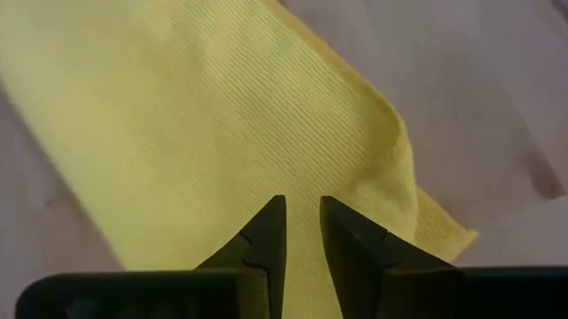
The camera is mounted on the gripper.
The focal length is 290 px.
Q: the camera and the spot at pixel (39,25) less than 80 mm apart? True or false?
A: false
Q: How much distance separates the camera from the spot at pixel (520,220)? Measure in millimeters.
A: Close to 122 mm.
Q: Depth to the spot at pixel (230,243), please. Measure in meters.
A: It's 0.067 m away.
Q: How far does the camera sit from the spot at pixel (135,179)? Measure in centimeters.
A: It's roughly 16.4 cm from the lens.
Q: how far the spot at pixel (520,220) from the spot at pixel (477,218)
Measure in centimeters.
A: roughly 1.7 cm
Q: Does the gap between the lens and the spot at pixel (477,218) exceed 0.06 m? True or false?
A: true
